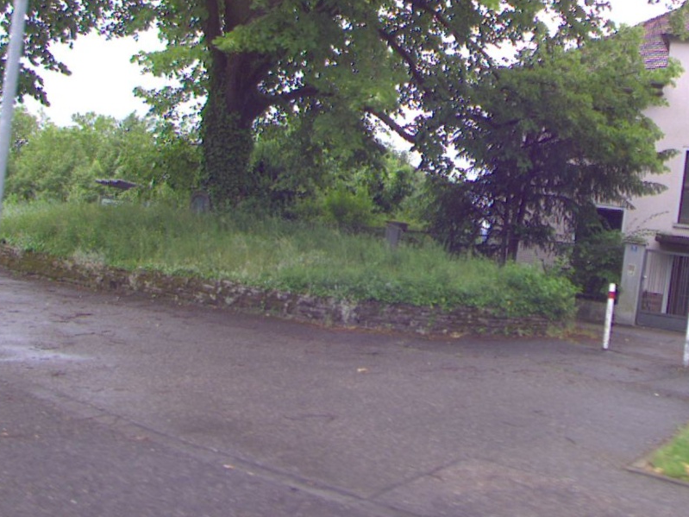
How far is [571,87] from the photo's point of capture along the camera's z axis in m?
18.2

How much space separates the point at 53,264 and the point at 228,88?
484 centimetres

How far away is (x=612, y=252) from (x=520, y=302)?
25.4 feet

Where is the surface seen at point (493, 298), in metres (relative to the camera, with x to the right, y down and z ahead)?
(2.19, 0.56, 12.28)

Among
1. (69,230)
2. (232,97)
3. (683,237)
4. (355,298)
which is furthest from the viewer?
(683,237)

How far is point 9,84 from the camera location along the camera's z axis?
497 inches

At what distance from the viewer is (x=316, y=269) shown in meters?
13.1

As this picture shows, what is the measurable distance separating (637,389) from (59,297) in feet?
27.0

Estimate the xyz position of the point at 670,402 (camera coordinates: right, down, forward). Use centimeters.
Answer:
(344, 146, 873)

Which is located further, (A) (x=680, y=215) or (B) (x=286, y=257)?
(A) (x=680, y=215)

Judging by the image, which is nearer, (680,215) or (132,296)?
(132,296)

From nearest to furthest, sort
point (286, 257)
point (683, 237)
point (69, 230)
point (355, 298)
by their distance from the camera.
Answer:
point (355, 298)
point (286, 257)
point (69, 230)
point (683, 237)

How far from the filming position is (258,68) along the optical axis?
17.5 metres

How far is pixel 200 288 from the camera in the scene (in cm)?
1278

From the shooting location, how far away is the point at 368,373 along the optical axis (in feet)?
28.8

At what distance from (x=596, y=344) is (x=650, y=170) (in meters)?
9.40

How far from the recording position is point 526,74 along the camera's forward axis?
21286 millimetres

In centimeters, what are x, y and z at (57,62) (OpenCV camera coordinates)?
(-418, -277, 1284)

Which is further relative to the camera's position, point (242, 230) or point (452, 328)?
point (242, 230)

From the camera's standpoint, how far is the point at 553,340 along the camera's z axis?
488 inches

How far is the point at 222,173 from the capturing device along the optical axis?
18.0 metres

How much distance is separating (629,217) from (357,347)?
56.4 ft

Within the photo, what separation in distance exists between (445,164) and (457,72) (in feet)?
6.83
